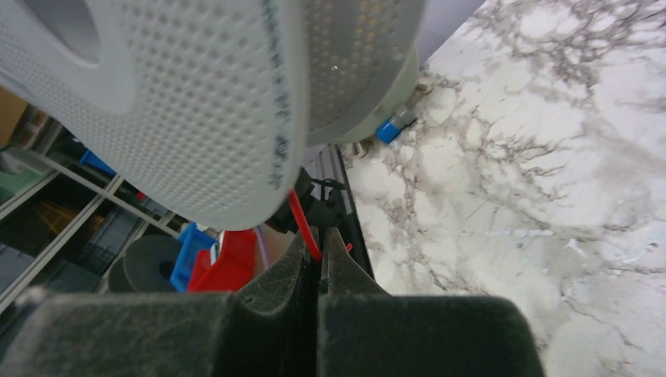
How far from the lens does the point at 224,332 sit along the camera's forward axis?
0.033 meters

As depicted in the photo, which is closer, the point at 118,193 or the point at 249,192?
the point at 249,192

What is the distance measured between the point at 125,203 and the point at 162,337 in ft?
8.892

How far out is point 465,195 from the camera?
36.5 centimetres

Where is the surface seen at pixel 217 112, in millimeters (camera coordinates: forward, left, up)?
(83, 29, 19)

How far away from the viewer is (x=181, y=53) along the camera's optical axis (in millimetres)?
76

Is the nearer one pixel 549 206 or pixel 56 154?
pixel 549 206

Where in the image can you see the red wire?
(301, 217)

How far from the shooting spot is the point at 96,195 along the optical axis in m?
2.322

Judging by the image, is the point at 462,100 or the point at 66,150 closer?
the point at 462,100

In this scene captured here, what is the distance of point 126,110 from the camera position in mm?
106

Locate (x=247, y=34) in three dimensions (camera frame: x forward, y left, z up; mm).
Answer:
(63, 16, 29)

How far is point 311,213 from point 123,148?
1.194 ft

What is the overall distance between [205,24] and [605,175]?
1.008 ft

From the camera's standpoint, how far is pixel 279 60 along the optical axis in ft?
0.208

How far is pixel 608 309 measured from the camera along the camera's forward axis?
21.3 cm

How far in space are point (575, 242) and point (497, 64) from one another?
297 mm

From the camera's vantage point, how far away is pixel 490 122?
15.82 inches
